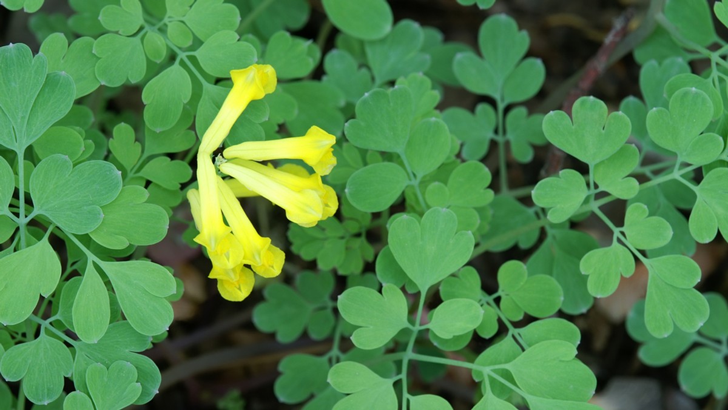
Checking: how far is the yellow flower bunch at (255, 182) from my camera right now? I need it in inches. Roughly is fine. Return JSON. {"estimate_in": 6}
Tell me how far into the scene the green leaf at (73, 191) sits, measured from the camera. I need it in inches. Roughly is fine. Return JSON. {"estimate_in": 6}
distance from the green leaf at (73, 191) to the yellow flower bunch at (255, 182)? I need it in inches. Roughly is fine. Return JSON. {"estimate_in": 1}
How far away from the viewer does the yellow tubular flower at (291, 150) sit? I need it in inches. Roughly is fine. Return JSON. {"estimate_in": 6}
